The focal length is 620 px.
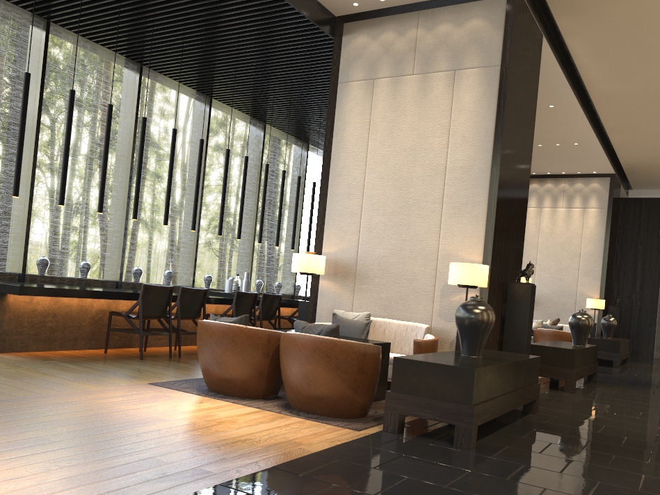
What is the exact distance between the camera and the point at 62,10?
7459 millimetres

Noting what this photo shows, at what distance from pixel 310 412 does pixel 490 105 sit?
374 centimetres

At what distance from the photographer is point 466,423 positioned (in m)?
3.87

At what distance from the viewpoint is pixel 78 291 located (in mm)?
6462

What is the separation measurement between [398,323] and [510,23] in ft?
10.7

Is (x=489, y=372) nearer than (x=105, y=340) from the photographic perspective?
Yes

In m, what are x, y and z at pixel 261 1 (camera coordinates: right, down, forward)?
(-0.73, -2.61, 6.72)

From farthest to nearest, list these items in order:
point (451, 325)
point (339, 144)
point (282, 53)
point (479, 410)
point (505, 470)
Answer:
point (282, 53)
point (339, 144)
point (451, 325)
point (479, 410)
point (505, 470)

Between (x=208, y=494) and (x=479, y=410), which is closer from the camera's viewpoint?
(x=208, y=494)

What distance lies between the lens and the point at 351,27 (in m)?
7.39

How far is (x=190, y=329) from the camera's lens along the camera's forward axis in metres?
8.40

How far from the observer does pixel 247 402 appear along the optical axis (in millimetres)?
4708

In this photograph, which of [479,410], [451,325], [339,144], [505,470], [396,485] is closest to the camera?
[396,485]

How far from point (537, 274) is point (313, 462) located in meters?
12.5

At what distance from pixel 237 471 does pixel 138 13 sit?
612 centimetres

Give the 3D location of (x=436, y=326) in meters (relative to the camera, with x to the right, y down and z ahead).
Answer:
(1.12, 0.83, 6.43)

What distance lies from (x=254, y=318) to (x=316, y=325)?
13.1 ft

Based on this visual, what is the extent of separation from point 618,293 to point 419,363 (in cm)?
1424

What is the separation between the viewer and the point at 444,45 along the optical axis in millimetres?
6749

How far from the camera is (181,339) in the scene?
27.1ft

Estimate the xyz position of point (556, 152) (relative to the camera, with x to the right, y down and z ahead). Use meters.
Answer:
(4.60, -1.92, 12.71)

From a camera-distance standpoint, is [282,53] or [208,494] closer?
[208,494]

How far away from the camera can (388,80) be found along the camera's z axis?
23.1 feet
